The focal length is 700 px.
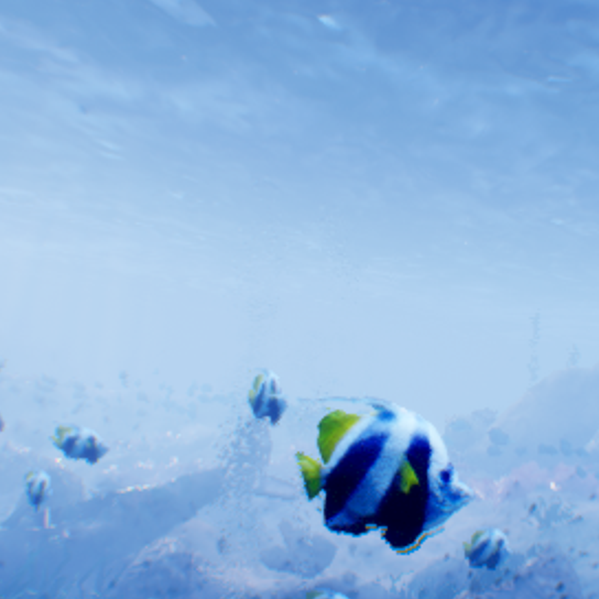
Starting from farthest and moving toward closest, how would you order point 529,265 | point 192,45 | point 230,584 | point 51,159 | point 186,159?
point 529,265 → point 51,159 → point 186,159 → point 192,45 → point 230,584

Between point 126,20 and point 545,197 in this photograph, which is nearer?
point 126,20

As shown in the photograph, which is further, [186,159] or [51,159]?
[51,159]

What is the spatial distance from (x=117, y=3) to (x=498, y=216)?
61.2 ft

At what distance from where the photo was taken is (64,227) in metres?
49.8

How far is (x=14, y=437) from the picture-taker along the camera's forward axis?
37694 mm

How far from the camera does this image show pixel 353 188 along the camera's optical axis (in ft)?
96.1

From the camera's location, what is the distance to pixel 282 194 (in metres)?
32.2

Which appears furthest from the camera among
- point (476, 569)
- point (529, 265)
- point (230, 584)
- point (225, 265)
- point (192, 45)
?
point (225, 265)

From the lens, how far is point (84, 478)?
26.3 meters

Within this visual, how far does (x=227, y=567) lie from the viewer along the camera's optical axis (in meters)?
15.1

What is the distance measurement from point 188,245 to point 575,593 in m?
40.9

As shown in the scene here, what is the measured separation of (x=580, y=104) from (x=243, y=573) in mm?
14086

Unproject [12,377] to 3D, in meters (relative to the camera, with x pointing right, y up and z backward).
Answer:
(-16.71, -4.83, -45.66)

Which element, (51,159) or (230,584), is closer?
(230,584)

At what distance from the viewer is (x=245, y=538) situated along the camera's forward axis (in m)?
17.7

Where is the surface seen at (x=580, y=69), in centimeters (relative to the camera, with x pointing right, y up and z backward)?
(667, 541, -1592)

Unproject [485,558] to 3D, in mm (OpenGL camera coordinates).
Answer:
(2029, -2798, -7272)

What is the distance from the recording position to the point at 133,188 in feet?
116

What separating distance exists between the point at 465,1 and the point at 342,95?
6.25m

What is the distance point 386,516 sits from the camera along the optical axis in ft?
8.07

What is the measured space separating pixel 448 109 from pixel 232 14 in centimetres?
650

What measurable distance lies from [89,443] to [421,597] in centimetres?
944
